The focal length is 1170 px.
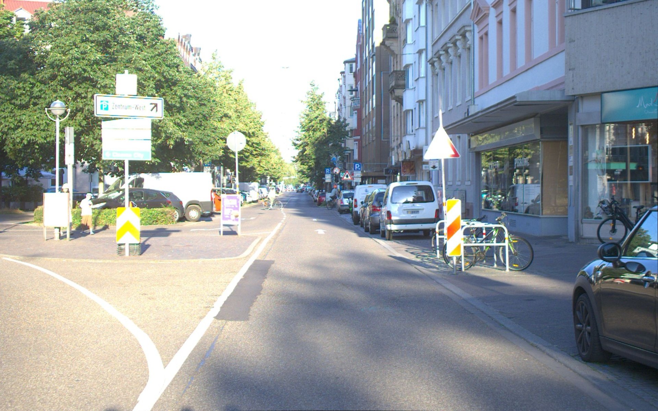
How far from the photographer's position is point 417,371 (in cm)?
1002

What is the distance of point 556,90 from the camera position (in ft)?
109

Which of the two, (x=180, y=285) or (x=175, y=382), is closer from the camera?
(x=175, y=382)

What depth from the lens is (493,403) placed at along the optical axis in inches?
334

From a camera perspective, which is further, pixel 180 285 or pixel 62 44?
pixel 62 44

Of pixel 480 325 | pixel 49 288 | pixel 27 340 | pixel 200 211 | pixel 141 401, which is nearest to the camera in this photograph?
pixel 141 401

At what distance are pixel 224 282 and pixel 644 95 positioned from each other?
480 inches

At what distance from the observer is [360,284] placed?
62.7 ft

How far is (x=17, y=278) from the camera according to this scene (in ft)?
64.2

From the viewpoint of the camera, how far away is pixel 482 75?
1863 inches

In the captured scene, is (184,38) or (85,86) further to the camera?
(184,38)

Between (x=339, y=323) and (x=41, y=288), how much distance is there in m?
6.11

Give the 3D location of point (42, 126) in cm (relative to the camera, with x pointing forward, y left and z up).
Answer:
(4545, 1101, 286)

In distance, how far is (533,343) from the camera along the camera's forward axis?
39.2 feet

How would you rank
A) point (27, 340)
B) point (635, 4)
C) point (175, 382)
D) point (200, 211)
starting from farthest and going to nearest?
point (200, 211) > point (635, 4) > point (27, 340) > point (175, 382)

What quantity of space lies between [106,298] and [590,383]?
8.61 metres

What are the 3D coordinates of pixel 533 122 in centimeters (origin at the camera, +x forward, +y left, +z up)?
(3553, -626, 239)

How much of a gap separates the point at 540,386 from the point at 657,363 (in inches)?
37.3

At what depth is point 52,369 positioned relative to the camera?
32.7 feet

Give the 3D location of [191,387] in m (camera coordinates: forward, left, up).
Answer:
(9.18, 1.06, -1.45)

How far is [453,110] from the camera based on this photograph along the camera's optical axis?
57889 mm

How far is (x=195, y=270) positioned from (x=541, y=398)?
13.7 m

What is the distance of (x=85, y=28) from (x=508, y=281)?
30.7m
